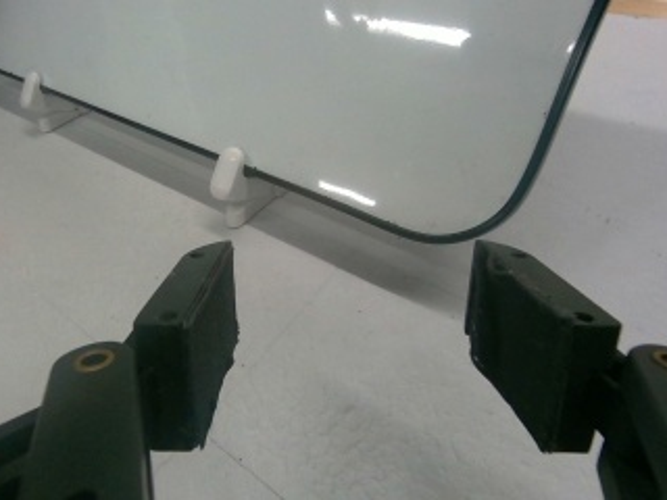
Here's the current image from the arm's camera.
(1) Say how far the spot at pixel (113, 184) is from the white clip seen at (230, 186). Use inches. A rough figure will do. Tell me briefly.
Solution: Roughly 4 inches.
(2) Give me the range from the camera to the white clip seen at (230, 186). Use inches. A rough figure will do. Answer in a sentence.
Solution: I'd estimate 7 inches.
(3) From this vantage point, how far off is the spot at pixel (113, 184) (inches)? A rough figure will do. Tell me briefly.
Solution: Maybe 9 inches.
(4) Along the viewing direction, how far away is the spot at pixel (553, 61) (inches)? A rough figure will do. Answer in a sentence.
Solution: That's 5 inches.
(5) Distance from camera to the spot at pixel (71, 265): does it exceed 20 inches? Write 1 for yes and 0 for no.
Solution: 0
